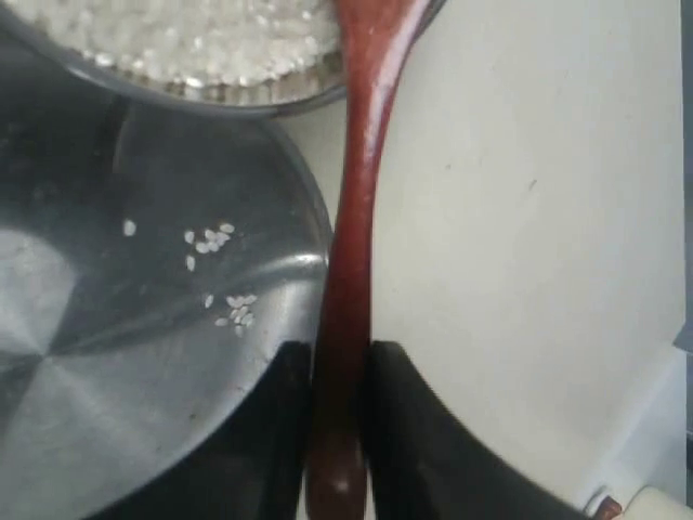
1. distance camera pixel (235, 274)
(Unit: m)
0.197 metres
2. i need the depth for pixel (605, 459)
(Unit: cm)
61.8 centimetres
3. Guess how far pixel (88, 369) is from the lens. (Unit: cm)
17.7 centimetres
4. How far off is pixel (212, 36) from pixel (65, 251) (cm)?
8.6 centimetres
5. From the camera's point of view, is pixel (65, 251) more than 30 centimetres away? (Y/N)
N
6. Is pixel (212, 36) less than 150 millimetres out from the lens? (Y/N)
Y
